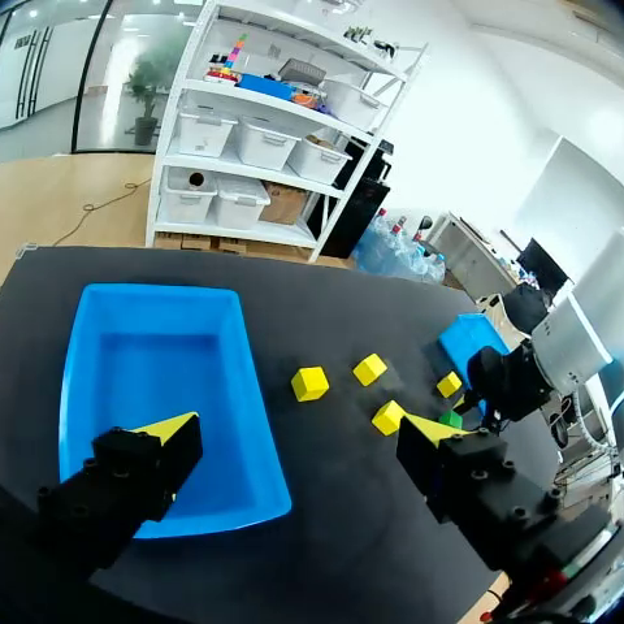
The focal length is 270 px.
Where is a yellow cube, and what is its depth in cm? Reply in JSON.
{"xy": [310, 384], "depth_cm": 30.6}
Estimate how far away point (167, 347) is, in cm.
28.8
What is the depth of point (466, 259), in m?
2.772
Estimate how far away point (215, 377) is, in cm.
29.0
